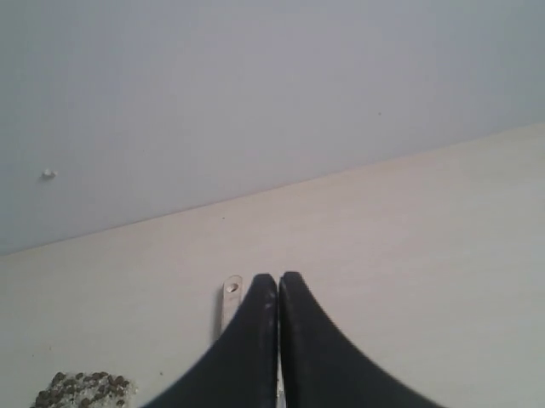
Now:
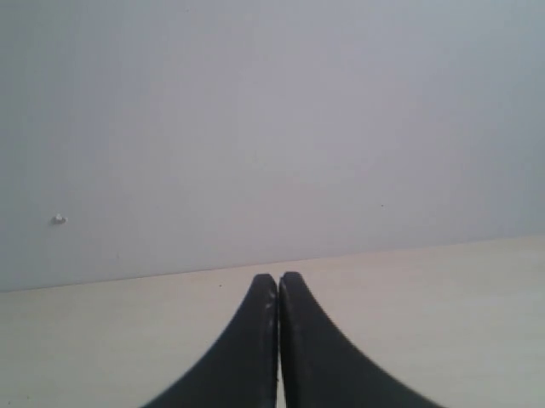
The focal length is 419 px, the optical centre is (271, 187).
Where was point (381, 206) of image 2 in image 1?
[379, 115]
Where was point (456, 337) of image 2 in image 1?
[465, 237]
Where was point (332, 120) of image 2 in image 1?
[315, 25]
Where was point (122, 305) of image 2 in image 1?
[128, 250]
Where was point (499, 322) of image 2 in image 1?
[510, 216]
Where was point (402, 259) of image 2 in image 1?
[405, 167]
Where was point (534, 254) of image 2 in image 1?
[543, 142]
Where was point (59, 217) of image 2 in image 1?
[47, 172]
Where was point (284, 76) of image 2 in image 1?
out of view
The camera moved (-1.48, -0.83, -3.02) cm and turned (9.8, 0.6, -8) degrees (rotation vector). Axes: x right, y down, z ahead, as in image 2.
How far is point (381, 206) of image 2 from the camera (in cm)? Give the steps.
In image 1: (379, 115)
Lens distortion: small
With the camera's turn undone = (379, 115) rotated by (-9.8, -0.6, 8) degrees = (377, 202)
Disparity in x = 377 − 381 = -4 px, too small to triangulate
Estimated depth ≈ 66.6 cm
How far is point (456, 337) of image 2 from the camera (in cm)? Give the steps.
In image 1: (465, 237)
Lens distortion: small
With the camera's turn undone = (465, 237) rotated by (-9.8, -0.6, 8) degrees = (453, 339)
Disparity in x = 453 − 456 = -3 px, too small to triangulate
Estimated depth ≈ 46.9 cm
